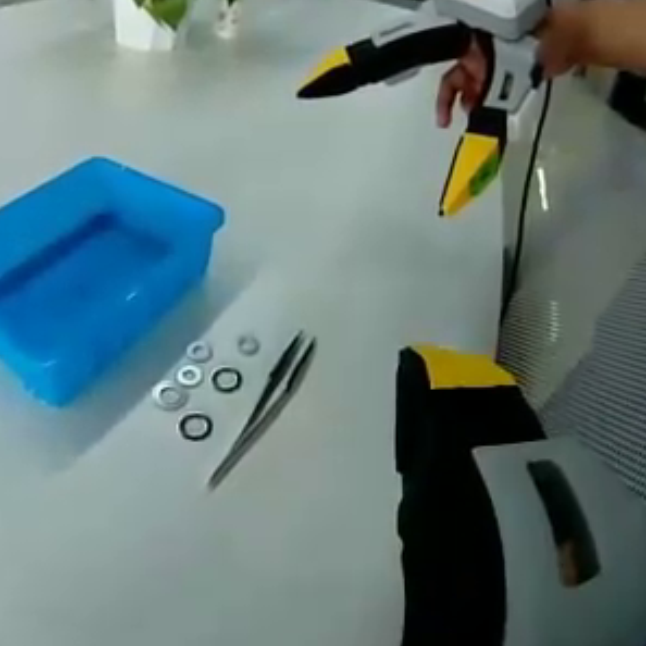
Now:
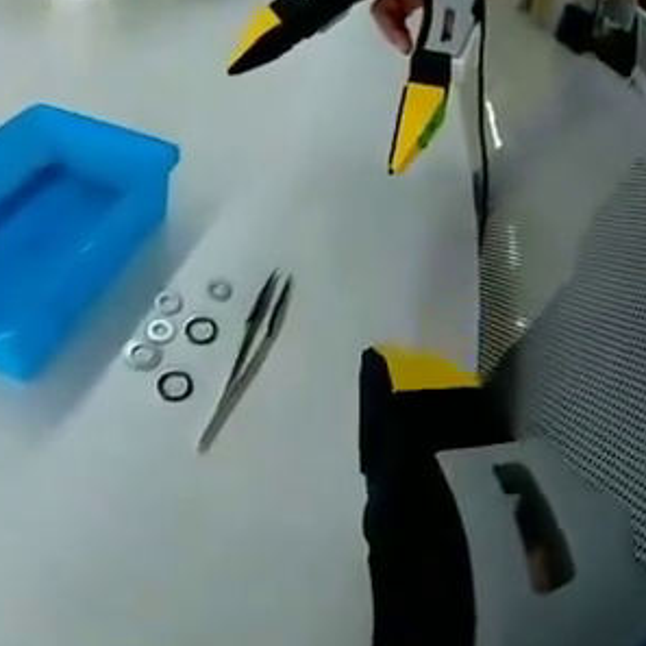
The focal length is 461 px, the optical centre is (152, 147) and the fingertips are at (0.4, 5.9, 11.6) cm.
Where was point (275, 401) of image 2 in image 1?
[287, 448]
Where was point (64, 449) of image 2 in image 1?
[87, 474]
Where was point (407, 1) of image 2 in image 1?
[473, 74]
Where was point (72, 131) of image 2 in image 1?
[126, 185]
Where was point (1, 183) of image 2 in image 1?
[56, 226]
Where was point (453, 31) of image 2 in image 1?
[510, 92]
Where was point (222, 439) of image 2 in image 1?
[234, 477]
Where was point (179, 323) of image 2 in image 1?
[207, 370]
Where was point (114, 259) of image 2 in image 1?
[153, 308]
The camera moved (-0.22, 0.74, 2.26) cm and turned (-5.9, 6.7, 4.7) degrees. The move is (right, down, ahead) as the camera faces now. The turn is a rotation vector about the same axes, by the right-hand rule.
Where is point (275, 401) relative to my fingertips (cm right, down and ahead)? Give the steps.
In image 1: (287, 448)
Lens distortion: too large to triangulate
Depth by eye ≈ 19.6 cm
Right of the camera ≈ 6.0 cm
Down from the camera ≈ 12.5 cm
From the fingertips = (right, down, depth) − fingertips = (6.0, 12.5, 19.6) − (0.4, 5.9, 11.6) = (5.6, 6.6, 8.0) cm
If I closed now, would that point be between the fingertips? no
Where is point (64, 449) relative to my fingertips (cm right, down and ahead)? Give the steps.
In image 1: (87, 474)
Lens distortion: too large to triangulate
Depth by eye ≈ 17.4 cm
Right of the camera ≈ -4.0 cm
Down from the camera ≈ 13.7 cm
From the fingertips = (right, down, depth) − fingertips = (-4.0, 13.7, 17.4) − (0.4, 5.9, 11.6) = (-4.4, 7.8, 5.8) cm
If I closed now, would that point be between the fingertips? no
